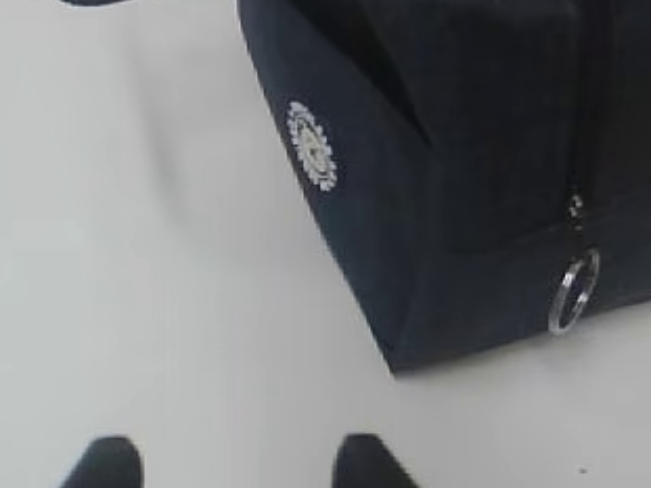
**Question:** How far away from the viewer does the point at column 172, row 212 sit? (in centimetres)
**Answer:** The depth is 45 cm.

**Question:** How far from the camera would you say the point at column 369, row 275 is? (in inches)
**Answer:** Looks like 15 in.

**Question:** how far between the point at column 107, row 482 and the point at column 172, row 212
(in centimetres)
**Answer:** Estimated: 35 cm.

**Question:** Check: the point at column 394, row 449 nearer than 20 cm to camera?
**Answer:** no

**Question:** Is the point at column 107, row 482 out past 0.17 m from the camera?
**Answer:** no

